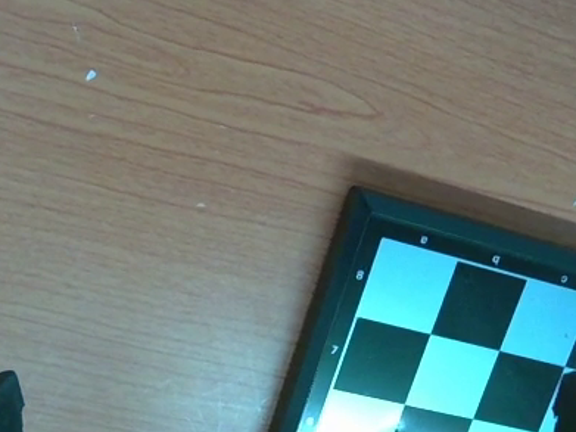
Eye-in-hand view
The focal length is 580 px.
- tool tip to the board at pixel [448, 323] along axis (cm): 12
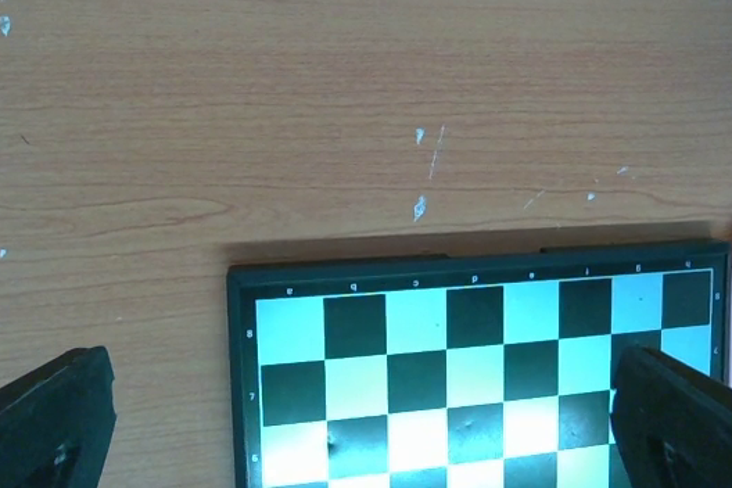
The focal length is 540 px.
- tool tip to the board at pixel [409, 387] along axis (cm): 14
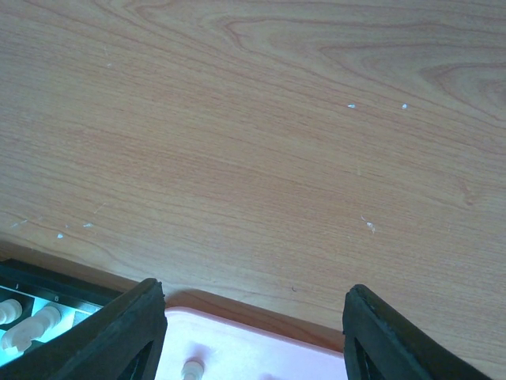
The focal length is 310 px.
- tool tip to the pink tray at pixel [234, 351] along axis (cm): 8
